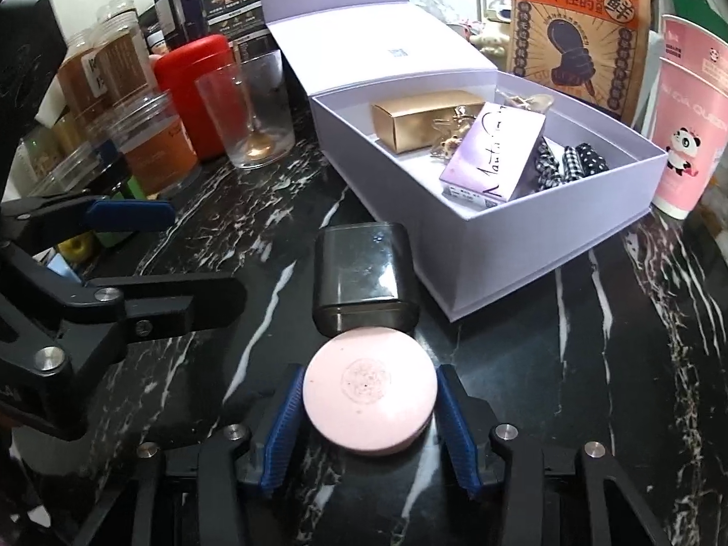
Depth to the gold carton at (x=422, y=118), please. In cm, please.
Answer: 22.8 cm
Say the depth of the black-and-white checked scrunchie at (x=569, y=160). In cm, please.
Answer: 18.6 cm
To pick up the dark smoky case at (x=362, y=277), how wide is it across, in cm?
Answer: 4.2 cm
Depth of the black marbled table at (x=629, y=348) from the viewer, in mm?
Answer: 118 mm
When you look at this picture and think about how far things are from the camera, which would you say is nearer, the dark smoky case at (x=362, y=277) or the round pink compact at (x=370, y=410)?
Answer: the round pink compact
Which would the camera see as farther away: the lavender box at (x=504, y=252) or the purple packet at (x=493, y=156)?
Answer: the purple packet
